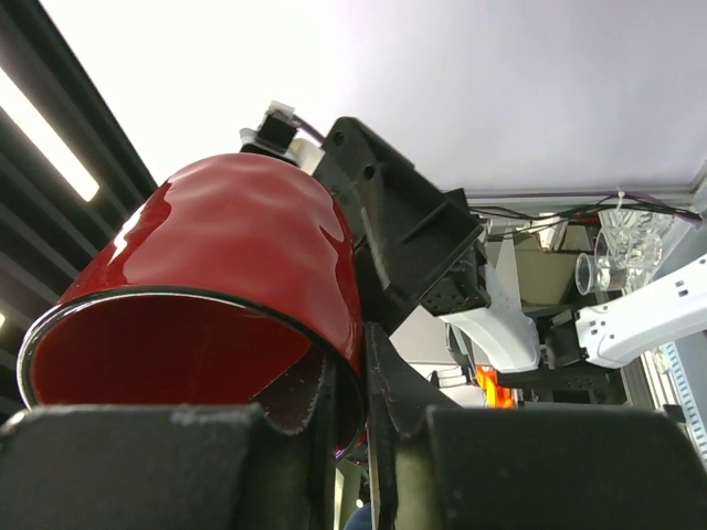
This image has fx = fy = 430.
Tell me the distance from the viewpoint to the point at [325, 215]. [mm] 145 millimetres.
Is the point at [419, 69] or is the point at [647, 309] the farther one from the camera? The point at [419, 69] sits farther back.
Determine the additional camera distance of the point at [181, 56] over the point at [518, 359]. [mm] Just about 95 millimetres.
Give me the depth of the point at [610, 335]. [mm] That's 462 millimetres.
